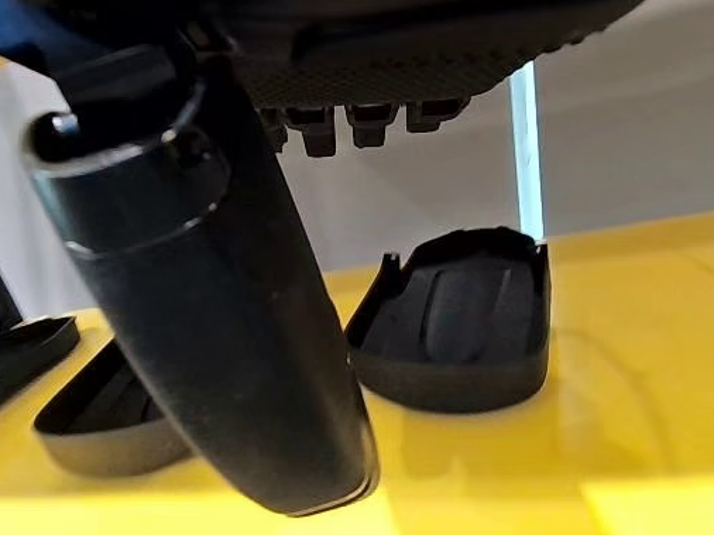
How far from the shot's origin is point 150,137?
0.186 ft

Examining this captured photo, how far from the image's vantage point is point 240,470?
8.3 centimetres

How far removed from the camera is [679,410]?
0.247 m

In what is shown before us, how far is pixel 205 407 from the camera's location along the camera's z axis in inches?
2.89

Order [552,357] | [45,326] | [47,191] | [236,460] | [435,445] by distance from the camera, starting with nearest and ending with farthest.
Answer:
[47,191] < [236,460] < [435,445] < [552,357] < [45,326]

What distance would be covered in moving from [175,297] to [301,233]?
0.025 metres

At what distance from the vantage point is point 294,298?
0.250 feet

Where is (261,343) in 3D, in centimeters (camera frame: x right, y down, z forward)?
(-1.7, 1.3, 7.3)

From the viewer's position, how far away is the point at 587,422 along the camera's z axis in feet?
0.831

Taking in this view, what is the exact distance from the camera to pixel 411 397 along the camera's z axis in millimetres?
292

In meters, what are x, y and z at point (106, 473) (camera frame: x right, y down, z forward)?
(-0.173, 0.142, 0.290)

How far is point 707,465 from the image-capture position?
0.214 meters

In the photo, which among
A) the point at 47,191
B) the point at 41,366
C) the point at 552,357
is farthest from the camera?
the point at 41,366

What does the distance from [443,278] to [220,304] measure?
0.353 meters

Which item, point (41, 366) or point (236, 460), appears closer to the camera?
point (236, 460)

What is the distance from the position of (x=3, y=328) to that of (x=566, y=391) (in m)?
0.804

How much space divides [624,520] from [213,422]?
0.207 m

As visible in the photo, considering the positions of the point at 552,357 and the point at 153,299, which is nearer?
the point at 153,299

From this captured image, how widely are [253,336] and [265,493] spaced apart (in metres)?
0.038

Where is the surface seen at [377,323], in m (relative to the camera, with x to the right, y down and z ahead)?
(0.016, 0.046, 0.361)

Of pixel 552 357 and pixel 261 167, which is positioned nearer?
pixel 261 167

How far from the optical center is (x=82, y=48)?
0.181 feet

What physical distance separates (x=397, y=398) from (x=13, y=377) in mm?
395
